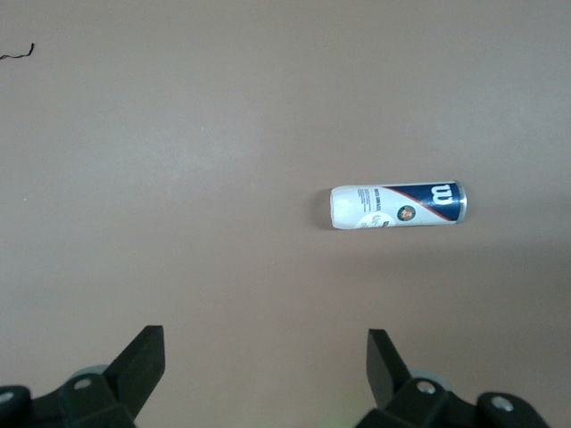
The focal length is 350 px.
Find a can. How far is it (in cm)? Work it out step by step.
Position in the image: (417, 204)
Endpoints: (331, 208), (467, 202)
Apparent size = √((467 - 331)² + (208 - 202)²) = 136 px
Actual size ≈ 22.0 cm
Depth = focal length · actual size / apparent size = 350 · 22.0 / 136 = 56.6 cm
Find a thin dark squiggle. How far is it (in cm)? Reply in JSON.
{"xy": [28, 53], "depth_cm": 62.2}
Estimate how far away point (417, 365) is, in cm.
66.9
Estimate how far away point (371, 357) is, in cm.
14.1
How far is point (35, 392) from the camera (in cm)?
69.9
